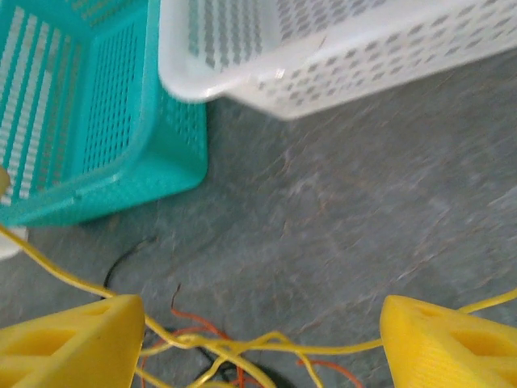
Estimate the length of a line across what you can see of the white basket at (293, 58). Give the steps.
Real span ≈ 20.3 cm
Edges: (159, 59), (476, 59)
Apparent span = 476 - 159 = 317 px
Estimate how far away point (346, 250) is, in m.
0.210
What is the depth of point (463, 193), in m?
0.189
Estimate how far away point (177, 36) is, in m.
0.192
